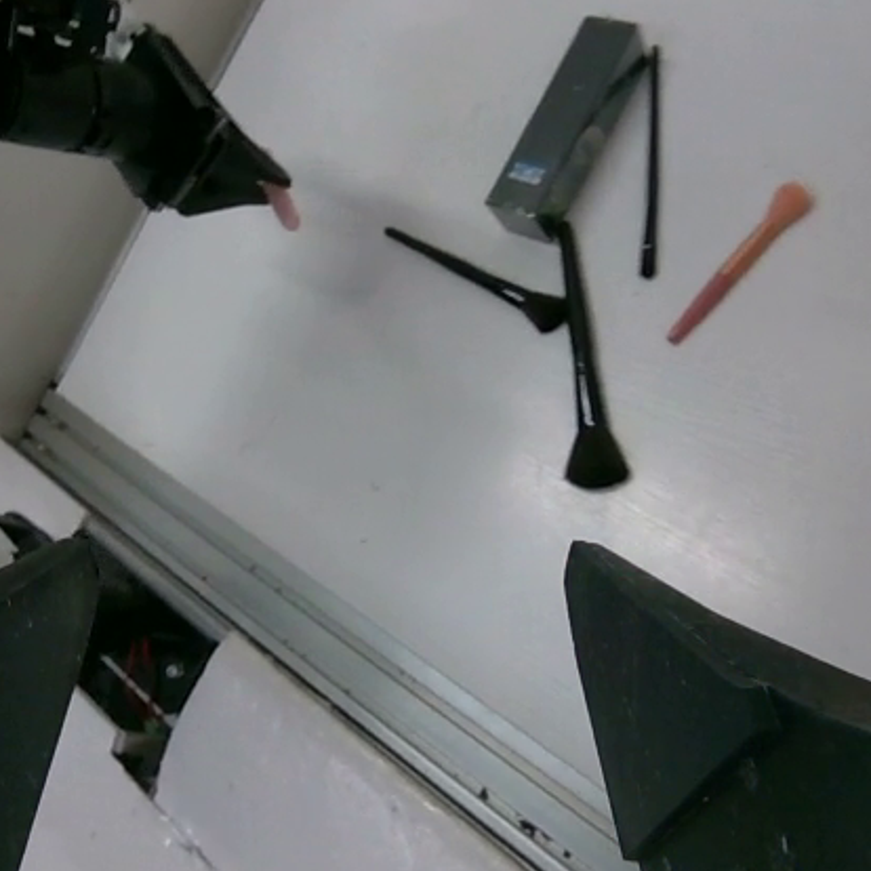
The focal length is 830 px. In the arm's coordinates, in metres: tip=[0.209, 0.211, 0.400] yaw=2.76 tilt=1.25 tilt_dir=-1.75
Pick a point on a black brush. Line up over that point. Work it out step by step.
Black brush: pixel (543, 310)
Spot straight below the gripper: (717, 670)
Gap right in the image ≈ -0.080 m
Gap up in the image ≈ 0.239 m
Image right, in the arm's axes = (cos(yaw), sin(yaw)) = (cos(2.76), sin(2.76)) = (-0.928, 0.372)
Image up, in the arm's axes = (-sin(yaw), cos(yaw)) = (-0.372, -0.928)
Move = gap right × image right + gap up × image up = -0.080 × (-0.928, 0.372) + 0.239 × (-0.372, -0.928) = (-0.015, -0.252) m
Goal = tip + move = (0.209, 0.211) + (-0.015, -0.252) = (0.194, -0.041) m
Length of the move = √((-0.015)² + (-0.252)²) = 0.252 m
Already lined up (within 0.02 m)? 0.252 ≥ 0.02, so no
